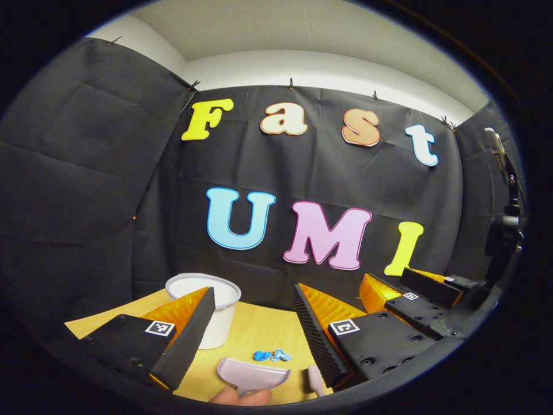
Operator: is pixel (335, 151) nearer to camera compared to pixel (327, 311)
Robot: no
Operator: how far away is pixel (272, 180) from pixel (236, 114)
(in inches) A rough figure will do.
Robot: ~17 inches
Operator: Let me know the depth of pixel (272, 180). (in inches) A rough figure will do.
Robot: ~30 inches
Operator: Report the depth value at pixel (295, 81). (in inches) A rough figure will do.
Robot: ~32 inches
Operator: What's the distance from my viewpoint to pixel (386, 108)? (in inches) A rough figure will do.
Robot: ~28 inches
